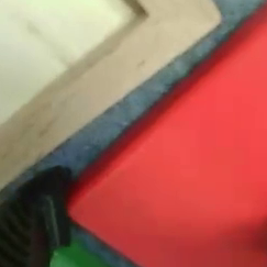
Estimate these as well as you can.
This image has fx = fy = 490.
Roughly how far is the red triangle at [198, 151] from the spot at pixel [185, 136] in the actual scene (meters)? 0.004 m
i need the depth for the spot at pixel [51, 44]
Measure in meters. 0.089 m
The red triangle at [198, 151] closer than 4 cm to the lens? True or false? false
